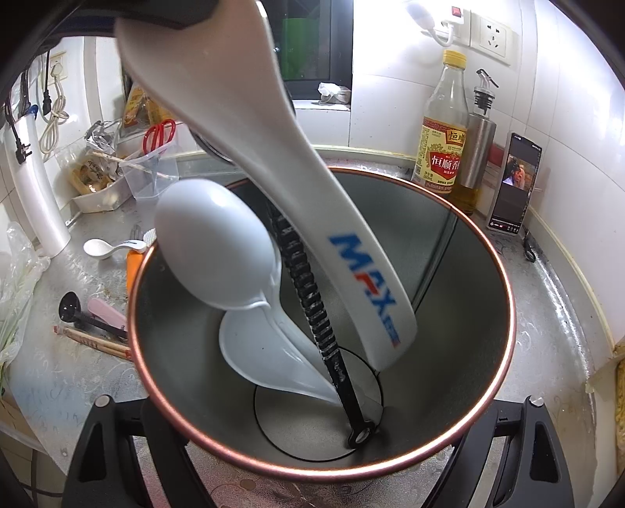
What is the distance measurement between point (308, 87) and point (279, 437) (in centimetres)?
54.2

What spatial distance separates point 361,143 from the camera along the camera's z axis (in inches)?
14.40

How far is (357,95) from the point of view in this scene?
0.997 ft

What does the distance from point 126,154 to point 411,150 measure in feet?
2.075

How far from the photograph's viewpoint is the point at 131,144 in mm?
375

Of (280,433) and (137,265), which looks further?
(137,265)

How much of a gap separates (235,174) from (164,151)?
15.5 cm

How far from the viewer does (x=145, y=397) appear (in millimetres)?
139

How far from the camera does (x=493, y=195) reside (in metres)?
0.292

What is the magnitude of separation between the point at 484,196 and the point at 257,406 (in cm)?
41.7

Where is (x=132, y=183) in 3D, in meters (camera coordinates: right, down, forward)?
(-0.368, -0.181, 0.349)

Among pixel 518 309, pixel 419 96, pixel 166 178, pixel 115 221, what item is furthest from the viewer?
pixel 166 178

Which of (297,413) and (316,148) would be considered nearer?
(297,413)

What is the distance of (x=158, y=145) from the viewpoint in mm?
354

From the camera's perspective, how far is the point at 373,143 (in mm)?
362

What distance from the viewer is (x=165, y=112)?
0.345m

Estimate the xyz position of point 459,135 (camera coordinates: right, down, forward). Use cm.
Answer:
(18.2, -17.8, 23.0)

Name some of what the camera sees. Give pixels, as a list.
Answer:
- metal canister (504, 313)
- black scoop (70, 303)
- rice paddle (274, 188)
- white ladle-like spoon (219, 250)
- black ridged-handled utensil (313, 309)
